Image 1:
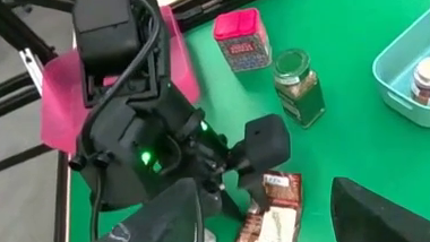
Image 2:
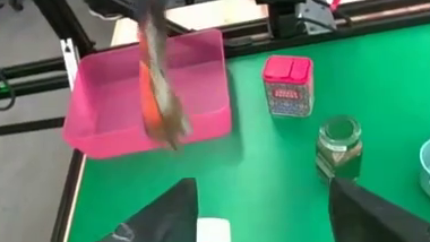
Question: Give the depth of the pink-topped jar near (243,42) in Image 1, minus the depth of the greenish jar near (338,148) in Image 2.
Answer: 5 inches.

